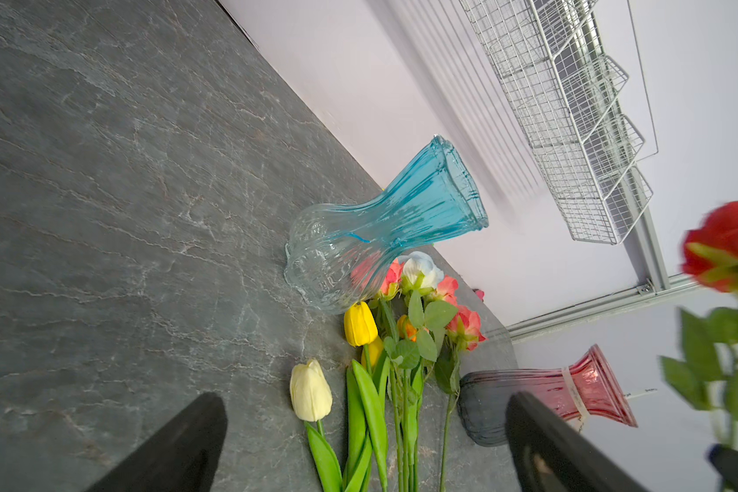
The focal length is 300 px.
Reading this image like a line of Arabic text, which would you reach first, the maroon vase at (487, 389) or the teal-blue vase at (346, 242)? the maroon vase
Sliding a ruler held flat across the picture from its bottom edge upward, which of the maroon vase at (487, 389) or the teal-blue vase at (346, 242) does the ruler reach first? the maroon vase
Is the maroon vase at (487, 389) most distant from the right or left edge of the photo? left
If the picture loses rows of pixels from its top, does the teal-blue vase at (346, 242) outlast the maroon vase at (487, 389)? no
If the teal-blue vase at (346, 242) and the maroon vase at (487, 389) swapped places, would the teal-blue vase at (346, 242) end up farther from the camera than it is now? yes
